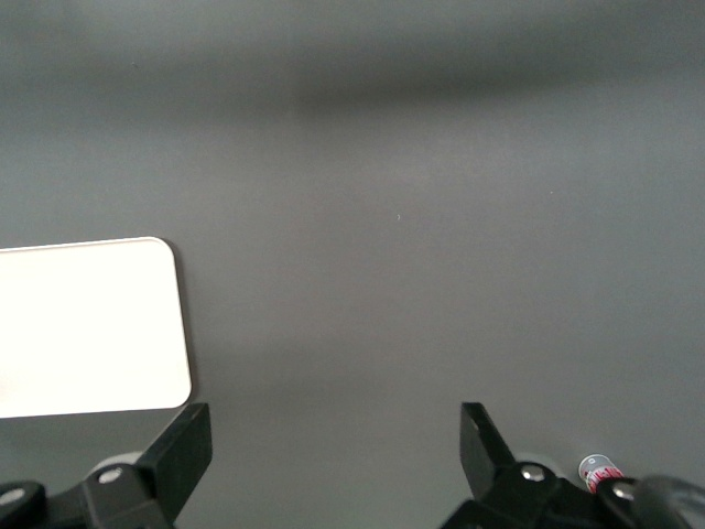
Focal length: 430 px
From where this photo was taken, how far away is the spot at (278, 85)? 23.7 in from the camera.
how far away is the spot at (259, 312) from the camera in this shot It's roughly 25.1 in from the lens.
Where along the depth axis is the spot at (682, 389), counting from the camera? The spot at (682, 389) sits about 24.9 in away.
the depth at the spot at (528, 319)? The spot at (528, 319) sits about 24.7 in away.
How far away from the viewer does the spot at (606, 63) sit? Its depth is about 23.1 in.
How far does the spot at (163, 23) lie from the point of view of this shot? About 23.5 in from the camera.
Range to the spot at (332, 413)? Estimated at 25.7 in.
